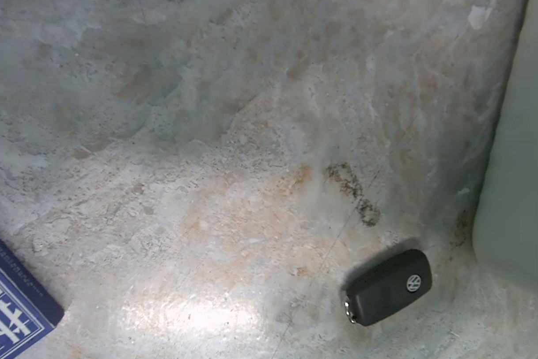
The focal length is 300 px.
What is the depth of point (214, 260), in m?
0.190
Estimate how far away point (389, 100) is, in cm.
19.7
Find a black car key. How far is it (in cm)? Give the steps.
Pixel: (397, 281)
Endpoints: (346, 312), (429, 263)
Size in the image = sqrt((429 - 346)^2 + (312 - 263)^2) = 96 px
Actual size ≈ 6.8 cm
Distance = focal length * actual size / size in the image = 300 * 6.8 / 96 = 21.2 cm
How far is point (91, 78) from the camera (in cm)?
15.6
